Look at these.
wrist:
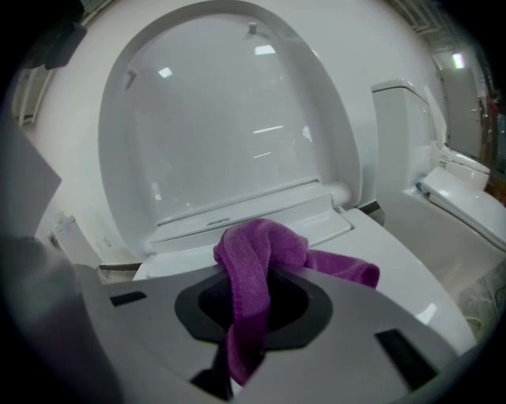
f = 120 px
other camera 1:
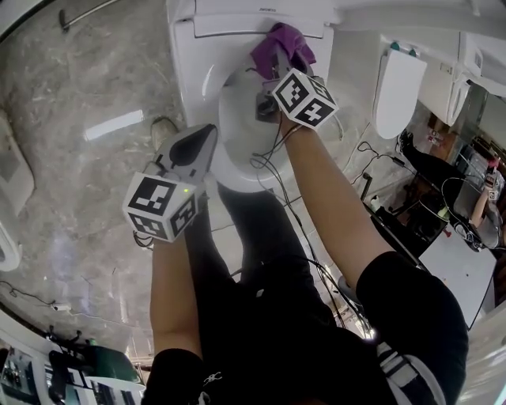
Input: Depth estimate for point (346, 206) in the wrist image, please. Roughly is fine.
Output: 18 centimeters
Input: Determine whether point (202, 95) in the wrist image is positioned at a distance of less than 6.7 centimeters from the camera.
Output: Nope
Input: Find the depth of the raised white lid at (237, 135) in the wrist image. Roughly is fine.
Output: 18 centimeters
